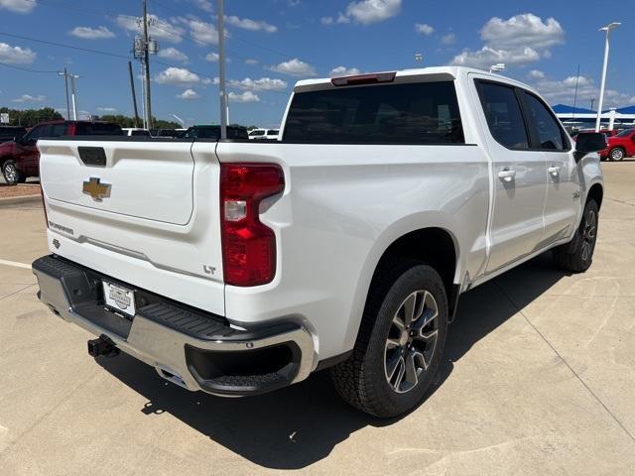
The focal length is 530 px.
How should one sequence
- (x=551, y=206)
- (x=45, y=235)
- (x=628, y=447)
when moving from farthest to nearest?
(x=45, y=235) > (x=551, y=206) > (x=628, y=447)

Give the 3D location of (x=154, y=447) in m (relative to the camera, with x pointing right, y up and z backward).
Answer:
(-0.82, -1.06, -2.67)

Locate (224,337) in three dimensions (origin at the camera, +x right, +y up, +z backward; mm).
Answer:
(-353, -380, -2020)

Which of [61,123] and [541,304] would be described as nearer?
[541,304]

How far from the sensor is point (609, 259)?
21.3ft

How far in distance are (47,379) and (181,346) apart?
1.79 metres

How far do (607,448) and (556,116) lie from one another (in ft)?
10.2

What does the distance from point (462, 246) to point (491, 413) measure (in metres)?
0.96

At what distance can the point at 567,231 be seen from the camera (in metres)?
5.05

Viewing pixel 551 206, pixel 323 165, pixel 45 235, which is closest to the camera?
pixel 323 165

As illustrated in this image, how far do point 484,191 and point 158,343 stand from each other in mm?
2142

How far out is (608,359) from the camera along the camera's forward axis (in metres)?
3.65

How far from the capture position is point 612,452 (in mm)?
2621

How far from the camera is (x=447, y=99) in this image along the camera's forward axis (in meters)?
3.55

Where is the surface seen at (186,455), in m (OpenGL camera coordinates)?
(-0.65, -1.07, -2.61)

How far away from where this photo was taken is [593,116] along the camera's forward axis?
66.6 m

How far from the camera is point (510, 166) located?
359 centimetres

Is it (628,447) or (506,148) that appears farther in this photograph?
(506,148)

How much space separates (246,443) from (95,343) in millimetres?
943

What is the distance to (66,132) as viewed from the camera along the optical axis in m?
13.6

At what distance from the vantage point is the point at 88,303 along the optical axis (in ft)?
9.30

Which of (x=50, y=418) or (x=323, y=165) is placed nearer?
(x=323, y=165)

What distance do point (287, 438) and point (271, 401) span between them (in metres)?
0.40
